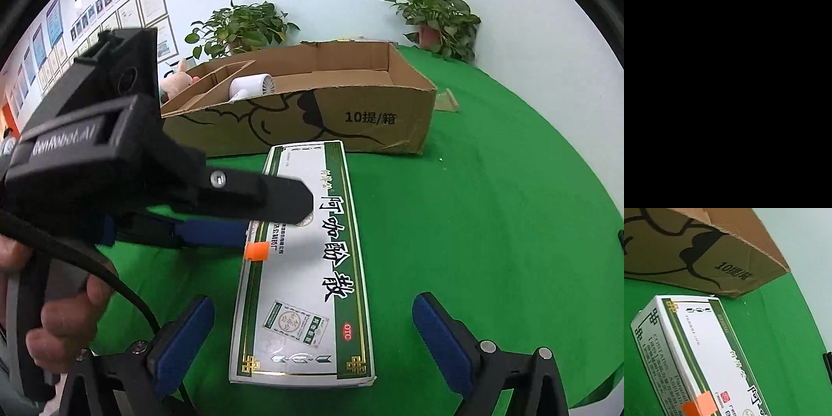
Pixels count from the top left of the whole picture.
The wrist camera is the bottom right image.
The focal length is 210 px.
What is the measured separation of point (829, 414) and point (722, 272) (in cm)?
36.0

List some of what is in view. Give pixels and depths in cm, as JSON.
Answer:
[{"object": "medicine box", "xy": [716, 407], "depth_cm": 9.9}]

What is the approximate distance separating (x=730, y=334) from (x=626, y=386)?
0.08 m

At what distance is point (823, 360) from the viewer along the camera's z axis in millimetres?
472

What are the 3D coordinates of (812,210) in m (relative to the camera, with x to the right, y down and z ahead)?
(0.295, -0.402, 0.656)

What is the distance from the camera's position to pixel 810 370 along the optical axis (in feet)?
1.17

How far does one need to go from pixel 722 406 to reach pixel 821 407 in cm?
30.9

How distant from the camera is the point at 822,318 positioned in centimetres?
58.9

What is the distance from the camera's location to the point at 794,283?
61.4 centimetres

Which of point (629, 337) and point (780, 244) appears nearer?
point (629, 337)

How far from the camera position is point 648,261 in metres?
0.13

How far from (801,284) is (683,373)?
0.62 m

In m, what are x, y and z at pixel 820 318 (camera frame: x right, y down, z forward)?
(0.284, 0.009, 0.593)

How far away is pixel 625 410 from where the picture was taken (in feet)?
0.31

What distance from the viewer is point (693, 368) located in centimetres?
10.2

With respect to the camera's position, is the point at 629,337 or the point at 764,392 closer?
the point at 629,337

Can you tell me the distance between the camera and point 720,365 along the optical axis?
0.12 metres

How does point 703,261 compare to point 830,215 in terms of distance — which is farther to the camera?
point 830,215
